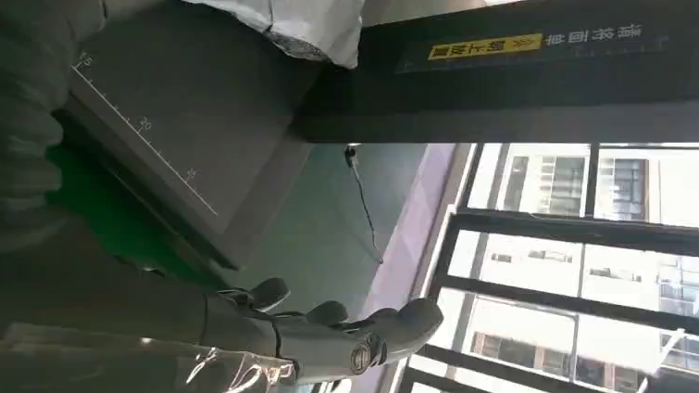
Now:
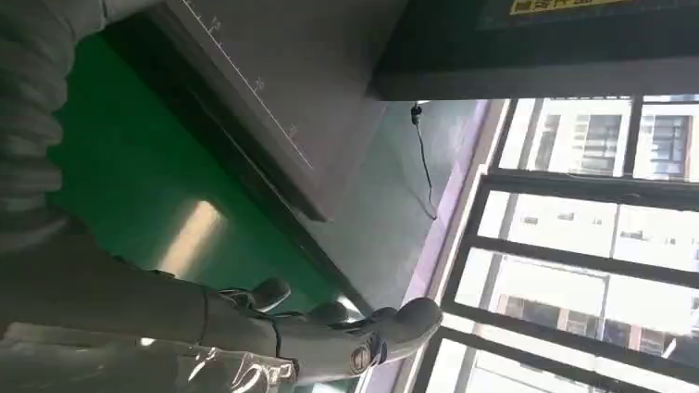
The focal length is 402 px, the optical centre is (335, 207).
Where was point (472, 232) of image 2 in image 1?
[442, 271]
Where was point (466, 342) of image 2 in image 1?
[439, 386]
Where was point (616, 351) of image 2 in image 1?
out of view
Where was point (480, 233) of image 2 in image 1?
[451, 272]
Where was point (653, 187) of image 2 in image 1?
[614, 228]
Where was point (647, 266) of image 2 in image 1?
[615, 305]
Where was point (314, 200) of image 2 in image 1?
[220, 248]
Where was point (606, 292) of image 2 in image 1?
[577, 330]
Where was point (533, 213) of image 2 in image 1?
[505, 251]
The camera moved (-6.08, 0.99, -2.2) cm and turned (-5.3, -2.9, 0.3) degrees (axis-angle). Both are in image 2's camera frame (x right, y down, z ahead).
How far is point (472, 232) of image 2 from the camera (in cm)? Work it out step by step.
Match in image 1: (442, 271)
Lens distortion: small
Without the rotation = (442, 271) rotated by (5.3, 2.9, -0.3) degrees = (463, 233)
Shift in x = 463 - 472 = -9 px, too small to triangulate
Depth by eye ~ 316.2 cm
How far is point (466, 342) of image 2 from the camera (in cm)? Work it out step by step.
Match in image 1: (439, 386)
Lens distortion: small
Without the rotation = (439, 386) rotated by (5.3, 2.9, -0.3) degrees = (458, 345)
Shift in x = 458 - 466 = -8 px, too small to triangulate
Depth by eye ~ 290.2 cm
